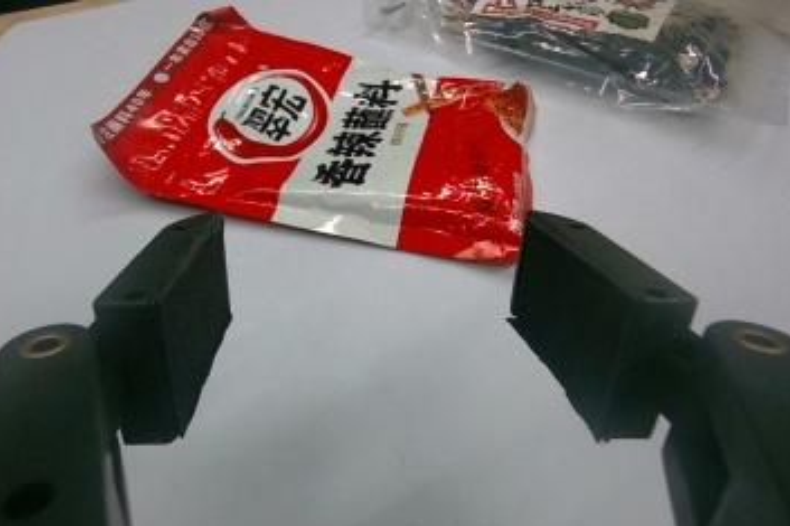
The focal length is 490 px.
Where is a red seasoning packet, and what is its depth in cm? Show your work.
Location: (271, 130)
Opposite edges: (134, 87), (530, 186)
Apparent span = √((530 - 134)² + (186 - 87)²) = 408 px
True span ≈ 21.4 cm
Distance from the camera = focal length · true span / apparent span = 490 · 21.4 / 408 = 25.7 cm
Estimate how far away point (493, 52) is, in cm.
32.4
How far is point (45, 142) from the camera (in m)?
0.269
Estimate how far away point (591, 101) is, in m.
0.303
